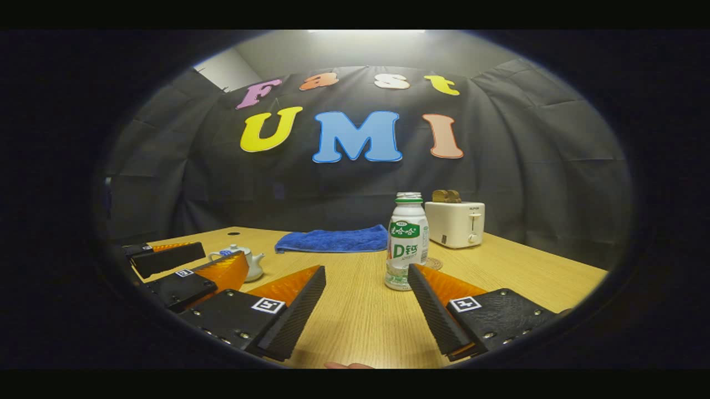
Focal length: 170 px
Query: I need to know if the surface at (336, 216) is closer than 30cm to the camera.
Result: No
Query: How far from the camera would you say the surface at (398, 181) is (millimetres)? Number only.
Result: 622
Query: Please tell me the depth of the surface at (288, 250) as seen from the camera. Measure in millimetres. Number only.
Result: 438
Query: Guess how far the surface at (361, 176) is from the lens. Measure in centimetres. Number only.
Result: 62.4
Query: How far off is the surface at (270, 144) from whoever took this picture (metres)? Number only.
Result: 0.618
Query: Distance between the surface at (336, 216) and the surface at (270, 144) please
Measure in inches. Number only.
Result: 18.9
